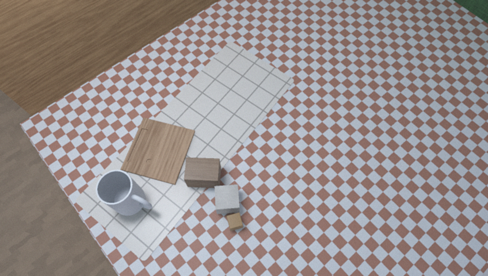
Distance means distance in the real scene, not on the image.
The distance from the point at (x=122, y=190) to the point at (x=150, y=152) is 109 mm.
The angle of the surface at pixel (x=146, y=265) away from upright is 90°.
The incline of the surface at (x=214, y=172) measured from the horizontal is 0°.
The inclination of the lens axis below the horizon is 65°.
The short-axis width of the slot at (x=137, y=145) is 16 mm.
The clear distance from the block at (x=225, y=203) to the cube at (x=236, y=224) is 6 mm.
